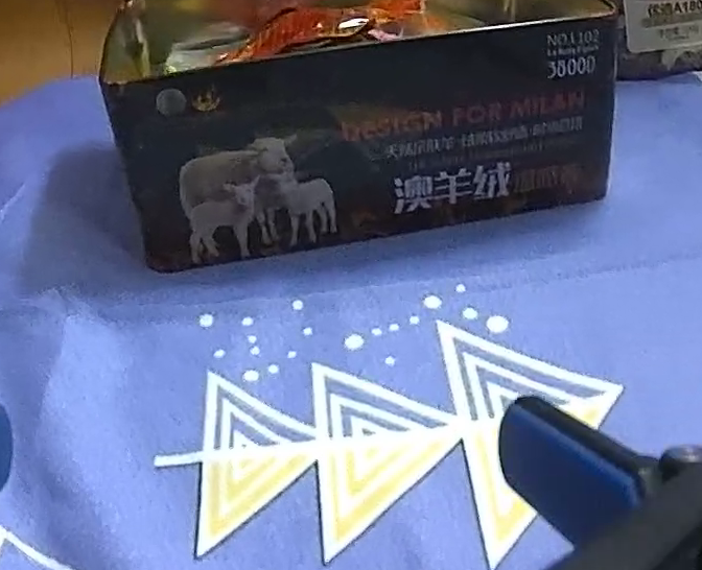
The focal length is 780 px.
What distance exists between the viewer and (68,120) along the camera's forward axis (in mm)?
410

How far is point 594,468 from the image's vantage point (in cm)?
10.9

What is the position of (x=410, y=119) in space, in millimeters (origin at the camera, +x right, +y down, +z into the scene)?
(23, -62, 288)

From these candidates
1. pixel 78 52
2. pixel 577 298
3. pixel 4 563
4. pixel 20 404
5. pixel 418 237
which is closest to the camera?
pixel 4 563

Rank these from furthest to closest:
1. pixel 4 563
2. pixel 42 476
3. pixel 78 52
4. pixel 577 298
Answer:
pixel 78 52
pixel 577 298
pixel 42 476
pixel 4 563

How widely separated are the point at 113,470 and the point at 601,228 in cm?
21.0

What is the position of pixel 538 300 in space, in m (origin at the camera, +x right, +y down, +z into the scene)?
(0.069, 0.006, 0.281)

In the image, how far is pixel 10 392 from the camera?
0.836 feet

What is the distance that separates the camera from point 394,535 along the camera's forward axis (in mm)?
213

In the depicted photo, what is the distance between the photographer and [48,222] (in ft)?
1.081

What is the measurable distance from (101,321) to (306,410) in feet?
0.293

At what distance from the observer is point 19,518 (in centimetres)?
21.6

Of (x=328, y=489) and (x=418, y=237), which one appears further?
(x=418, y=237)

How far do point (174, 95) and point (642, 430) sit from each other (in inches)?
7.68

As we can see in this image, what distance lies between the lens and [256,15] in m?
0.377

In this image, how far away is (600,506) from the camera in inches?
4.17

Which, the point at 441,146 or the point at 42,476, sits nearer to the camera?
the point at 42,476

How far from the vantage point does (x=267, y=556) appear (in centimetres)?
20.9

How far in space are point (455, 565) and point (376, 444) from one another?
49mm

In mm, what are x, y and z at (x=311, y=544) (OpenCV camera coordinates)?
(-10, 74, 212)

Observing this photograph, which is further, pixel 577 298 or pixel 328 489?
pixel 577 298

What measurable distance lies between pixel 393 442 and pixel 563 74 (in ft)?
0.511
